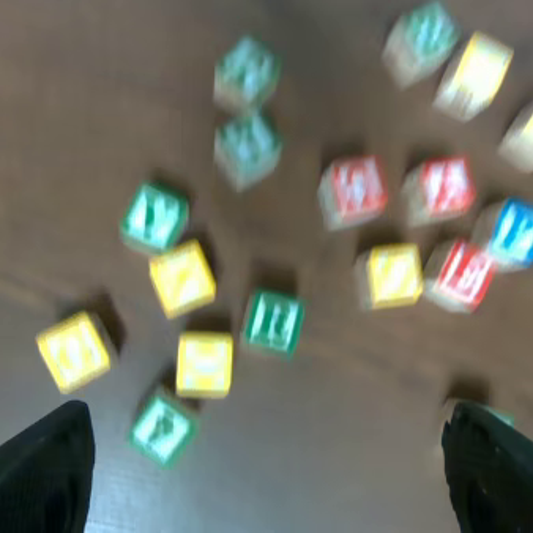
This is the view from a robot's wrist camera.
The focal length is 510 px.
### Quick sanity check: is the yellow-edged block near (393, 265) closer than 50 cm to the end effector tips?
yes

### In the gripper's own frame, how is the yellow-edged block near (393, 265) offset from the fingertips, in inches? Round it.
Go 3 in right, 3 in down and 8 in forward.

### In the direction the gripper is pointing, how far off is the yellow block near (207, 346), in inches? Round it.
Around 6 in to go.

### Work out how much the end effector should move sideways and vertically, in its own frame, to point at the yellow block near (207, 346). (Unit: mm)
To center the yellow block near (207, 346) on the tool axis, the gripper moves 32 mm left and 101 mm down.

